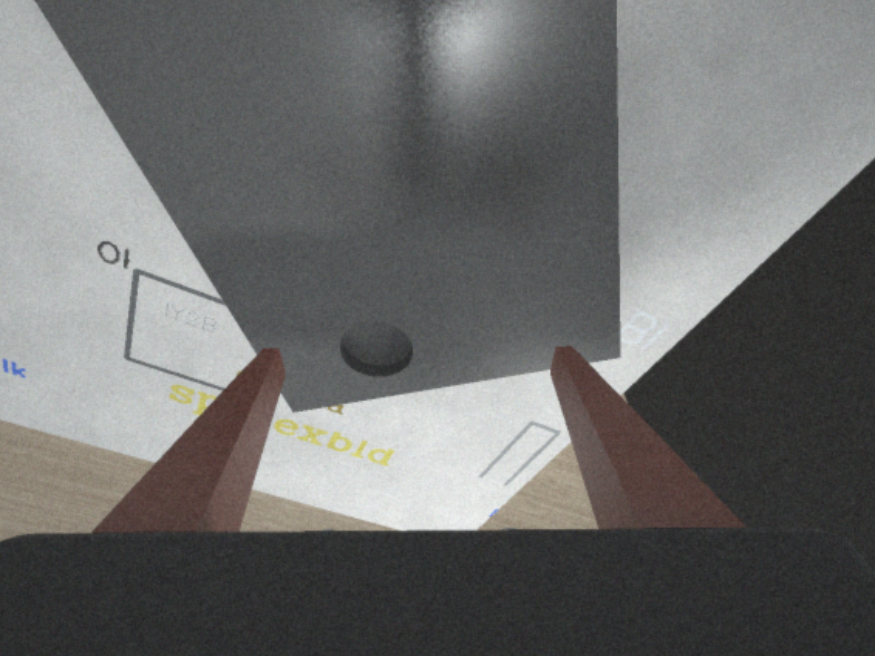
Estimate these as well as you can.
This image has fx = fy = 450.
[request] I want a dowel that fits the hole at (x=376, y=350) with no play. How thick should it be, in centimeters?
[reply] 4 centimetres.
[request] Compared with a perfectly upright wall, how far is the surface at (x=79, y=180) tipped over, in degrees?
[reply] 90 deg.
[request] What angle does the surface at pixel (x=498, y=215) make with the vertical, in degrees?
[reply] 90 deg.
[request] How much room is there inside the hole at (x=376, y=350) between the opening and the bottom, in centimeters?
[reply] 1 centimetre.
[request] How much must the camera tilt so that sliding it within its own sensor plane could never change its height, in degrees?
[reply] 38 deg.
